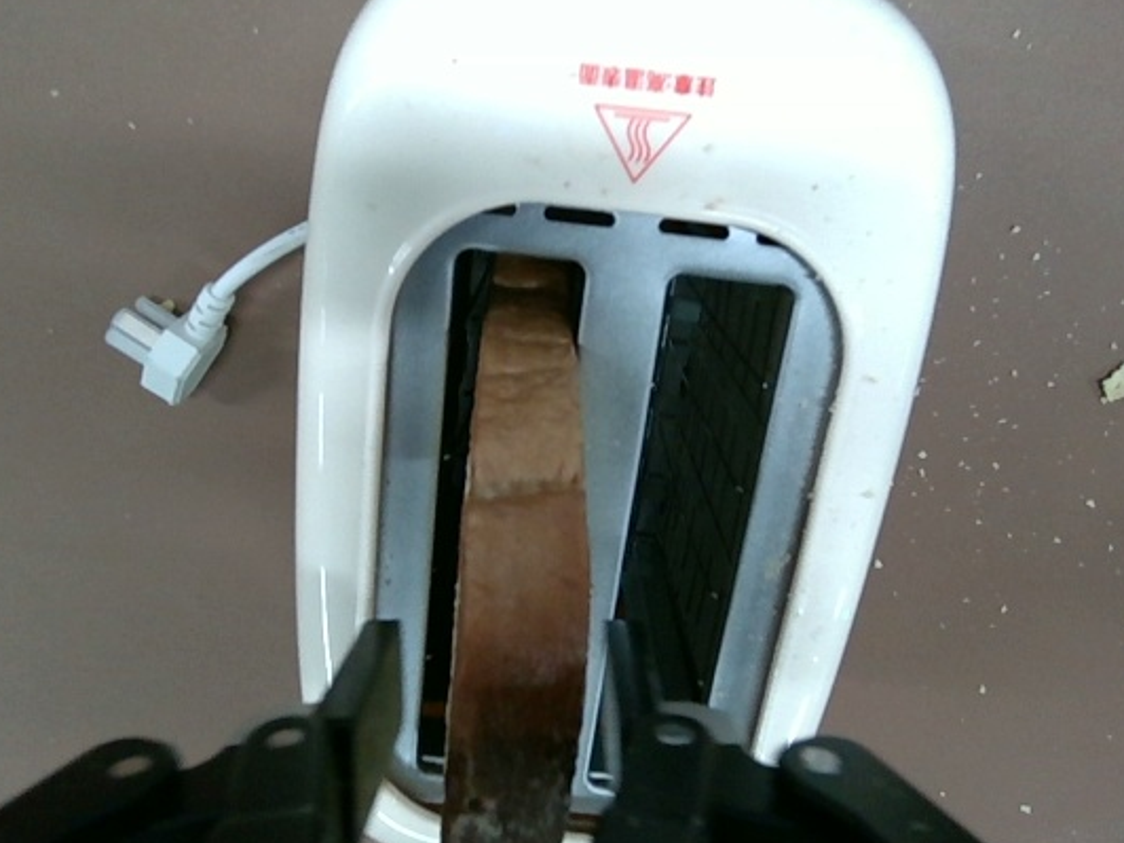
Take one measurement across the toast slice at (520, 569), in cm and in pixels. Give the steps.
Real size ≈ 1.9 cm
Endpoints: (458, 564), (588, 576)
Size in pixels = √((588 - 458)² + (576 - 564)²) = 131 px
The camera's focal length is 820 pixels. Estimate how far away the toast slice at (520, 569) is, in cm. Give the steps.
Distance = focal length · real size / size in pixels = 820 · 1.9 / 131 = 11.9 cm
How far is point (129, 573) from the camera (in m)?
0.360
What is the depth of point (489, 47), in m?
0.140
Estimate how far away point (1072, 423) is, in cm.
33.9
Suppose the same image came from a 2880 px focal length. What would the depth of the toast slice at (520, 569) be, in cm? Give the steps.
Distance = focal length · real size / size in pixels = 2880 · 1.9 / 131 = 41.8 cm
